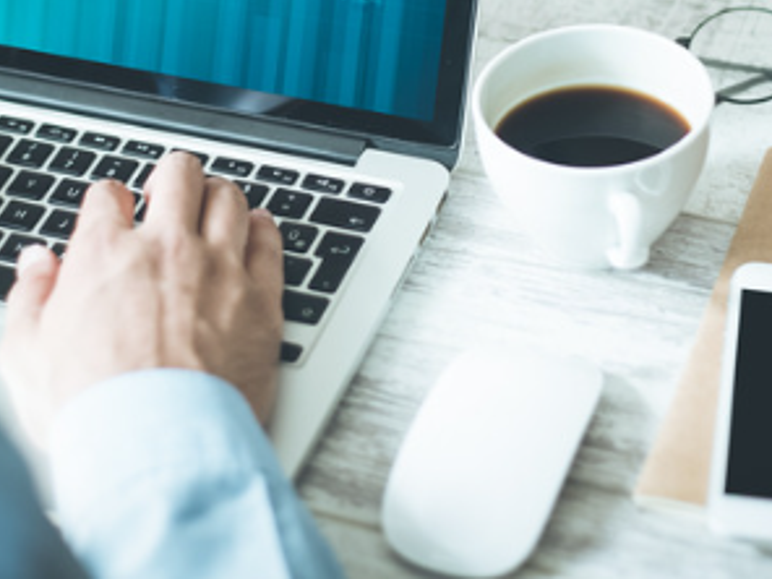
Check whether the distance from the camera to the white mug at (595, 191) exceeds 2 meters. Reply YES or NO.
NO
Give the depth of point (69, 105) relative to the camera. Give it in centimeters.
101.1
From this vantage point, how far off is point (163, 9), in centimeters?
100.7
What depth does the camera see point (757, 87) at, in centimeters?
104.3
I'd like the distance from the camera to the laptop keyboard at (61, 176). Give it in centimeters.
96.6
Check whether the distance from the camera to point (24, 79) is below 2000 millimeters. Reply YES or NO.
YES
